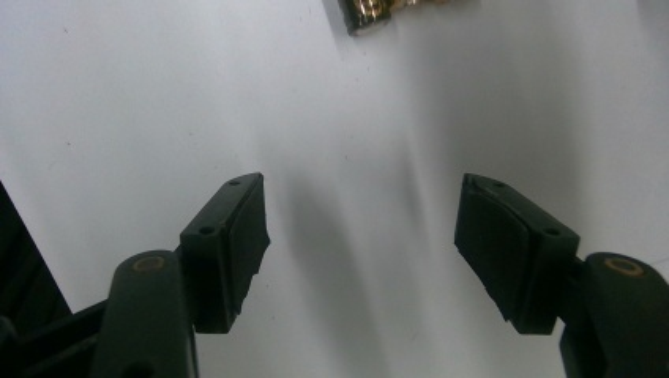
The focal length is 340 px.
Does point [605, 259] lie beyond 10 cm of the camera? Answer: nope
Point [603, 21] and point [605, 259]: distance? Use cm. Just the number. Answer: 9.1
Which sits closer to the camera, point [179, 255] or point [377, 226], in this frame? Answer: point [179, 255]
Measure how far point [179, 255] and point [377, 226] are from each other. Use cm. Just the number. Answer: 7.6
How far is point [592, 170] from where the picture was taken? Use cm. Just the number. Answer: 12.4
What's the camera's distance to point [603, 21]? Use cm. Just the number. Answer: 11.4
What is the depth value of point [117, 226]? Use cm. Just the number. Answer: 12.7
From the camera, how far is point [649, 19]? Use cm. Just the number. Answer: 11.4
